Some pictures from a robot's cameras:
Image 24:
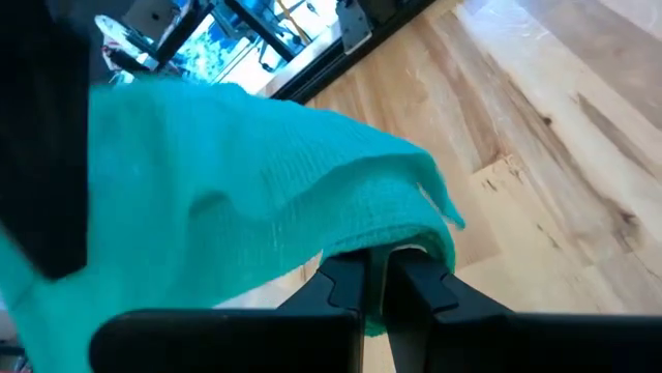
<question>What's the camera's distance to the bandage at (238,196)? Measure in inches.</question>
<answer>around 5.0 in</answer>
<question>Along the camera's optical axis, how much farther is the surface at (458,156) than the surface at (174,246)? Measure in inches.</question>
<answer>around 8.6 in</answer>
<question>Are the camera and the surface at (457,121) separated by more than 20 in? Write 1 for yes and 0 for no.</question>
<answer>0</answer>
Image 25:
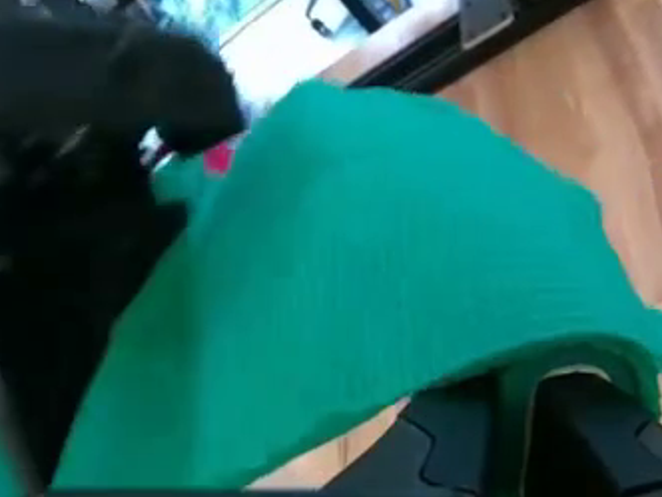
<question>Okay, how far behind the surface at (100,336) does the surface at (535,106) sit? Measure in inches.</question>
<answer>around 13.8 in</answer>
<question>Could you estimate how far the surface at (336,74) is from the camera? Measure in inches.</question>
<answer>around 30.2 in</answer>
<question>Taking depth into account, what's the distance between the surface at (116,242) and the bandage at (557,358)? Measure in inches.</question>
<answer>around 3.9 in</answer>
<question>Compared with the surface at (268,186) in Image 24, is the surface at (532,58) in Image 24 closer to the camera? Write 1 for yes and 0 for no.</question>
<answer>0</answer>
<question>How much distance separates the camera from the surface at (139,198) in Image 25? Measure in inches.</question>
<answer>around 5.8 in</answer>
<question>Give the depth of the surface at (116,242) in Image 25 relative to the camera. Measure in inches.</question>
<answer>around 5.8 in</answer>
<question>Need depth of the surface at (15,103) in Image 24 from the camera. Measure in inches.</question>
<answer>around 3.9 in</answer>
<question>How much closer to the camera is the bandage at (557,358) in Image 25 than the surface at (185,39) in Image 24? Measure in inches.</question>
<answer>64.7 in</answer>
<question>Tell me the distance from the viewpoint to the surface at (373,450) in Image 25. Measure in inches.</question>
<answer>around 2.6 in</answer>
